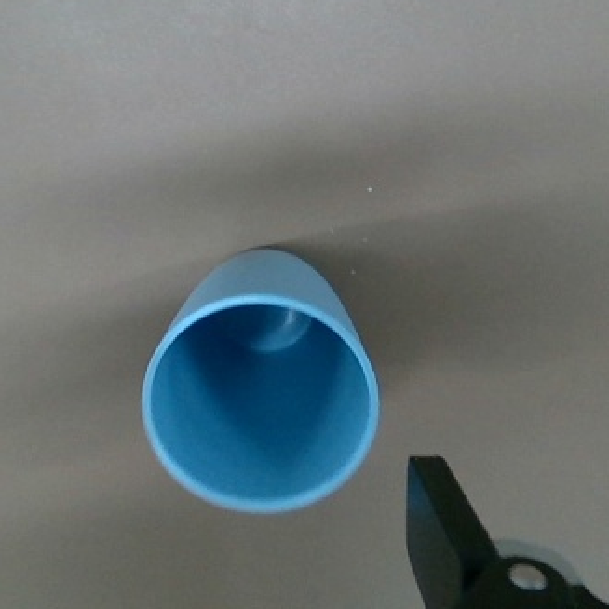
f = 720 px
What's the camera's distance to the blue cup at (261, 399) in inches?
about 12.4 in
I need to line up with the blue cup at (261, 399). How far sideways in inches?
right 0.7 in
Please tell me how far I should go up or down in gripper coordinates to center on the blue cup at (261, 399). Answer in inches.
down 1.5 in
